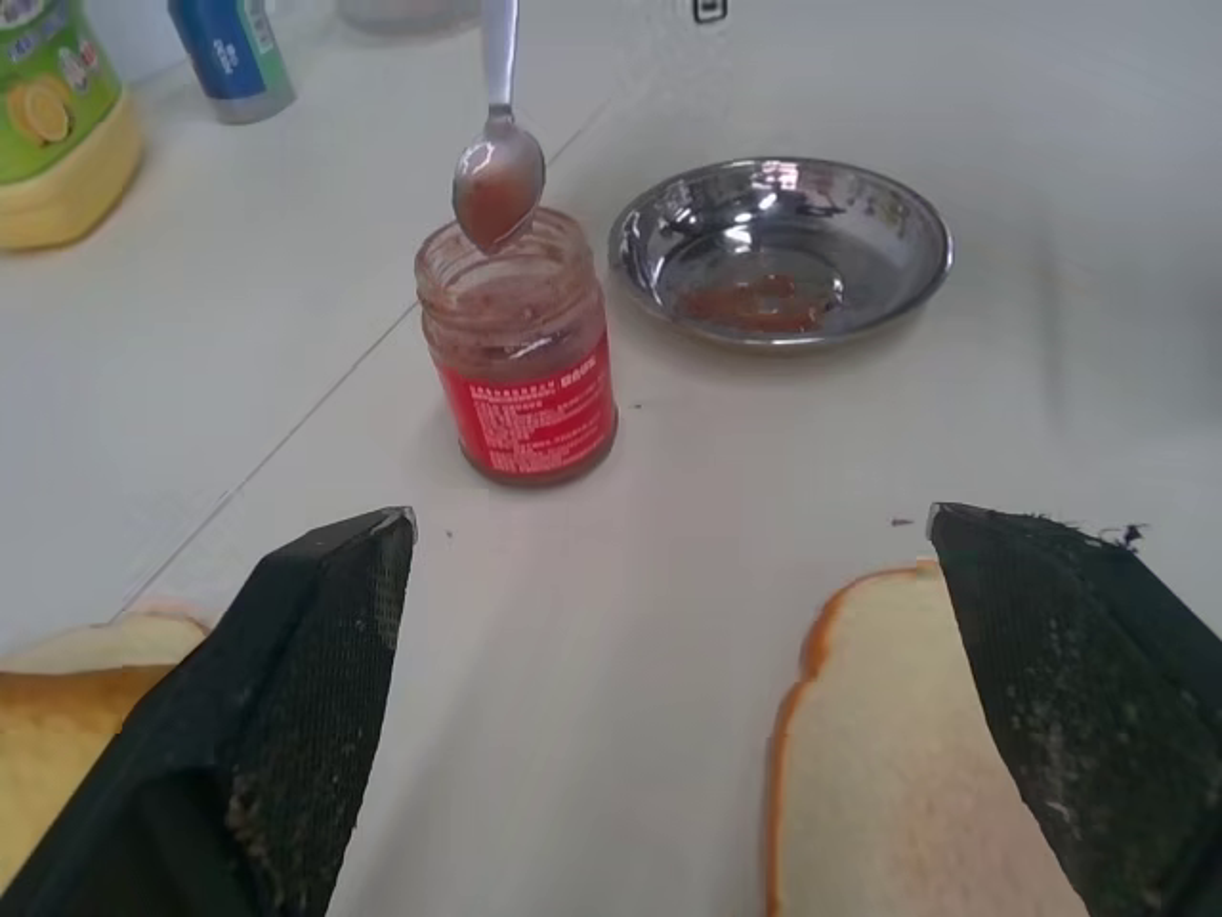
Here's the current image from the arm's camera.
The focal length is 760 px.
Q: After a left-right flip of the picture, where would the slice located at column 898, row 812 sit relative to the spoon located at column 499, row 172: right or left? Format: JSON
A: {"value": "left"}
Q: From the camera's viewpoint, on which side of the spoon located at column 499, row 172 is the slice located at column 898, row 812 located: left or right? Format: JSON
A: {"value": "right"}
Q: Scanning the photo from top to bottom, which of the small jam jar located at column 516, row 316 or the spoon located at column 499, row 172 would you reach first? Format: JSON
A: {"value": "the spoon"}
